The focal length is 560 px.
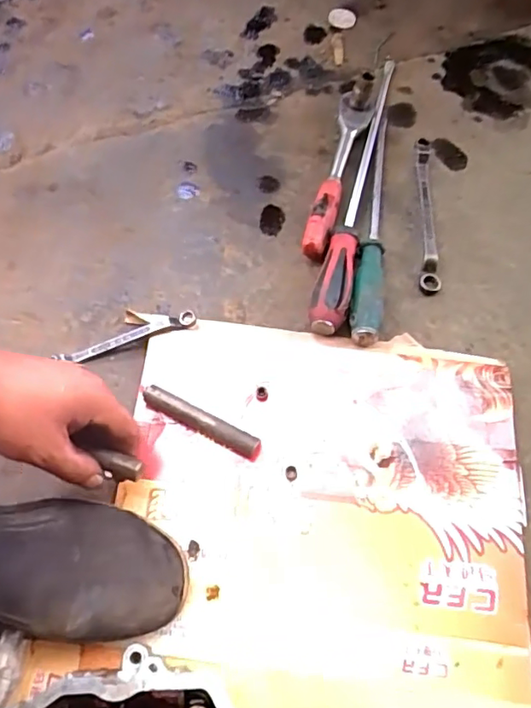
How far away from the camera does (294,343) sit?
1.739ft

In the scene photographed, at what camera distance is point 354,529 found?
459 mm

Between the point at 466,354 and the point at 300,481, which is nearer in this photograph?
the point at 300,481

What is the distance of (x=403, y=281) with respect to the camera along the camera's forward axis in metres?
0.572

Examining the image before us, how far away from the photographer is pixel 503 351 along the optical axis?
0.546 meters

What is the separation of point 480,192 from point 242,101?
31.3 cm

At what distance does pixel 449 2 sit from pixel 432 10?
1.10 inches

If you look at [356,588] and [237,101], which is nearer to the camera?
[356,588]

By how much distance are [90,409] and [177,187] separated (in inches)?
12.66

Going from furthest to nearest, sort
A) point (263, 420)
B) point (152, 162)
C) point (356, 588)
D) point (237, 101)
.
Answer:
point (237, 101), point (152, 162), point (263, 420), point (356, 588)

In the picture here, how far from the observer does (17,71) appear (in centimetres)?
71.7

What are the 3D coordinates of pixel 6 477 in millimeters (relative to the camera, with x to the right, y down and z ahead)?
(-220, 105, 475)

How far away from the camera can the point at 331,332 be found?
525 millimetres

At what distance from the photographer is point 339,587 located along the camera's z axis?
1.447ft

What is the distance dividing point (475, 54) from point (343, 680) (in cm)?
75.7

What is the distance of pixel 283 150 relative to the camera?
0.652 meters

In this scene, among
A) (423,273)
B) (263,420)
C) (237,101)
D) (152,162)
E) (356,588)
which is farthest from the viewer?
(237,101)

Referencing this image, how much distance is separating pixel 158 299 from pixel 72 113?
1.008 feet

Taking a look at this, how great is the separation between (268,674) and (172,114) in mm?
611

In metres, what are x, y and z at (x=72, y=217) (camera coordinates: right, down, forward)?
(-0.206, -0.145, 0.596)

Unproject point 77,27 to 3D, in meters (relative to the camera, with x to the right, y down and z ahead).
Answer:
(-0.249, -0.431, 0.738)

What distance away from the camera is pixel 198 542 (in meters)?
0.458

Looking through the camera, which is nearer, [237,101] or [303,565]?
[303,565]
